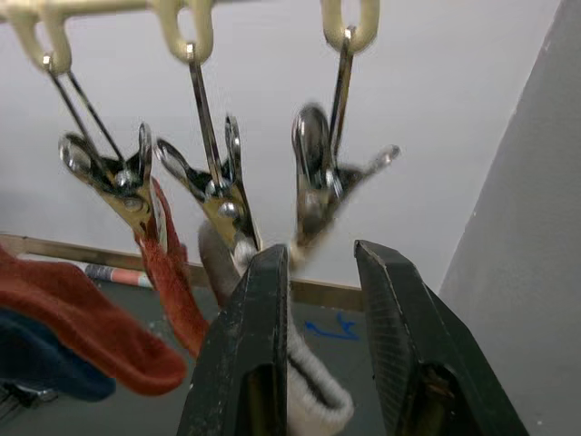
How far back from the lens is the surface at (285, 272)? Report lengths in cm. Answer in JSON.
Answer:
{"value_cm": 8.7}
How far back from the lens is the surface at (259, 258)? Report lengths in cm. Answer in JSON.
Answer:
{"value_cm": 9.1}
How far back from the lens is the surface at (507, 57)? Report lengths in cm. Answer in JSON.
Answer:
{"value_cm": 65.0}
